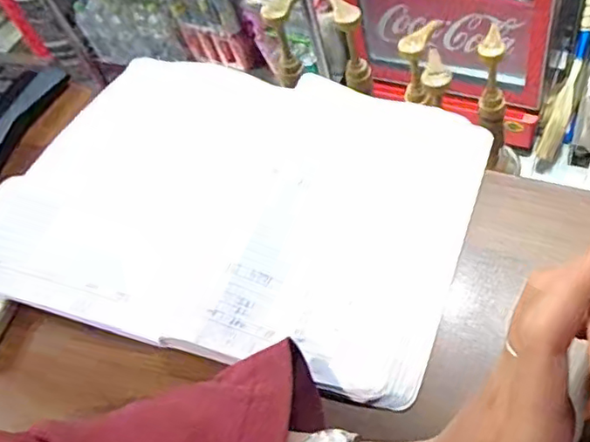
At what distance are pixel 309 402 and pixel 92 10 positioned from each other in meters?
2.034

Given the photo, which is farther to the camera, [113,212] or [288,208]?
[113,212]

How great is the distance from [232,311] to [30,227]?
0.192m

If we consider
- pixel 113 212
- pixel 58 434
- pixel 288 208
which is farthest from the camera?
pixel 113 212

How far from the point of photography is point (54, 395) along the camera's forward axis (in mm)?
452

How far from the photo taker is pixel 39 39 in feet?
7.696

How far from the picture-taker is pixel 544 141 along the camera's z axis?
5.838 ft

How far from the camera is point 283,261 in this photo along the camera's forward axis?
42.1 centimetres

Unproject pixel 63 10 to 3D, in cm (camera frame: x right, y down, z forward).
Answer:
(-79.7, -76.0, 234.8)

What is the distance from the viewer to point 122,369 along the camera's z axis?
1.452 feet

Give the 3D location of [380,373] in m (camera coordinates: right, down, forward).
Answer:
(0.056, 0.097, 0.368)

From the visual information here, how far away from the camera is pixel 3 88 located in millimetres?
585

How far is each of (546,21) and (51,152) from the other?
4.444 feet

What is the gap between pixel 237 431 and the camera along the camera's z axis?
11.03 inches

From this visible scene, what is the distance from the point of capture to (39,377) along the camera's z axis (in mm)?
453

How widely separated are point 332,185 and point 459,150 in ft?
0.347

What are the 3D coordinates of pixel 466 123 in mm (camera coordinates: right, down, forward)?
(143, -82, 466)

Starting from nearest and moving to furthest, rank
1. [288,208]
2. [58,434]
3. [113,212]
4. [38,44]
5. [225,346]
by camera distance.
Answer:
1. [58,434]
2. [225,346]
3. [288,208]
4. [113,212]
5. [38,44]

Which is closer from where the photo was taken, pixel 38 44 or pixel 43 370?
pixel 43 370

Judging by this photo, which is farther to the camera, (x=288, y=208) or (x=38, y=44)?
(x=38, y=44)

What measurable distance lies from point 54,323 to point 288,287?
166 mm

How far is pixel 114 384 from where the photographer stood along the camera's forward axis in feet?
1.459
